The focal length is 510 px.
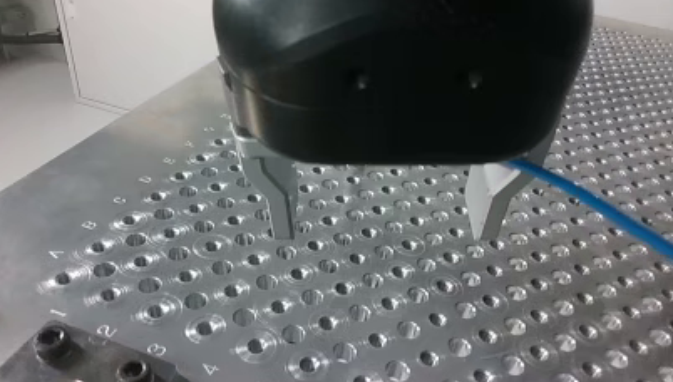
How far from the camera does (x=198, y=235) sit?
0.226 meters

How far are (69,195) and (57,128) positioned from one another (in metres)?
1.490

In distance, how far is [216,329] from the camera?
0.186 metres

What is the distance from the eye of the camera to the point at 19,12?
179.5 centimetres

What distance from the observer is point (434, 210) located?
26.3 cm

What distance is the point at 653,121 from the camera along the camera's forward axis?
0.396 meters

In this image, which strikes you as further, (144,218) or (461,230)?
(461,230)

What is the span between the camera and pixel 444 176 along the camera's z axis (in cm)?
29.2

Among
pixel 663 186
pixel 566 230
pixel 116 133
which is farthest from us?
pixel 663 186

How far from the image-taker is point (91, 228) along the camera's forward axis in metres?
0.222

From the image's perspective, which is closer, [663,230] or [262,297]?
[262,297]

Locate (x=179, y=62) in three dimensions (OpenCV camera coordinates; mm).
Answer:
(-445, -364, 1472)

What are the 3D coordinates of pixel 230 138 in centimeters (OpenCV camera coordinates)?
(-6.2, -3.1, 29.7)

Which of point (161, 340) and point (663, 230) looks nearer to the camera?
point (161, 340)

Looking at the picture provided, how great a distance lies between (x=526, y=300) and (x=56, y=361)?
179 millimetres

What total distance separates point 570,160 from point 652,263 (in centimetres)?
9.6

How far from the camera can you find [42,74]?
1801 mm

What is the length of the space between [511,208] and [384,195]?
0.229ft

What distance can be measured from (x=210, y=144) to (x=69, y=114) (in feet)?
5.021

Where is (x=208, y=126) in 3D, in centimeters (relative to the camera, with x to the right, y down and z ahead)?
(-7.6, -3.8, 30.5)

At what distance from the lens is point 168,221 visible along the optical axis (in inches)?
9.09

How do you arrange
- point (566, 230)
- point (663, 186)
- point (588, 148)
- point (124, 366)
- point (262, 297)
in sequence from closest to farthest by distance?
1. point (124, 366)
2. point (262, 297)
3. point (566, 230)
4. point (663, 186)
5. point (588, 148)

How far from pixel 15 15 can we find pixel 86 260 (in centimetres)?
197.8
